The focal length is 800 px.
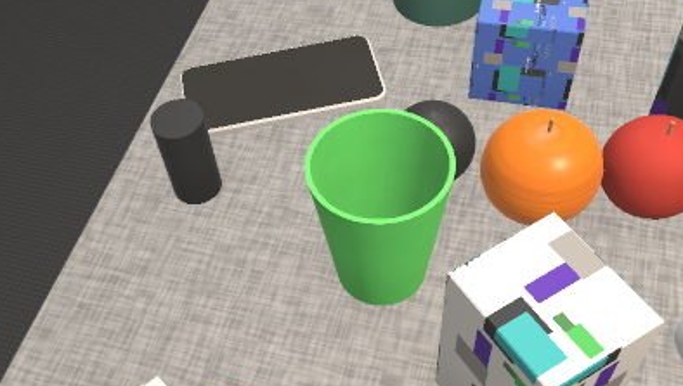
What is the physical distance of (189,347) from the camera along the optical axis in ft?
1.610

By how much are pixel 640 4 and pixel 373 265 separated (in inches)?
14.09

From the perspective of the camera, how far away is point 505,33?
55.6 cm

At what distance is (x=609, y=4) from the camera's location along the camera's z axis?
66.6 cm

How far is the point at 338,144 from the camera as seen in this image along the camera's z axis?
0.468 meters

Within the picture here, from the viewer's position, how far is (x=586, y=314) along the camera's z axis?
1.171 feet

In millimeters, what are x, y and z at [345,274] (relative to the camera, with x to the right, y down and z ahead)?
(3, 50, 483)

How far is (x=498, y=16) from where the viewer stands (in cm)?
55.6

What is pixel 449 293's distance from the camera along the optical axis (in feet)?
1.257

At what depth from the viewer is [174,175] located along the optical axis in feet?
1.771

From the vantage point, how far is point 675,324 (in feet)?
1.591

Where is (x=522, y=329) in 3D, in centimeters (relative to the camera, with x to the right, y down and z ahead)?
(8.0, 6.1, 35.4)

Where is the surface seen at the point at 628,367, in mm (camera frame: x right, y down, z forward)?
(135, 83, 379)
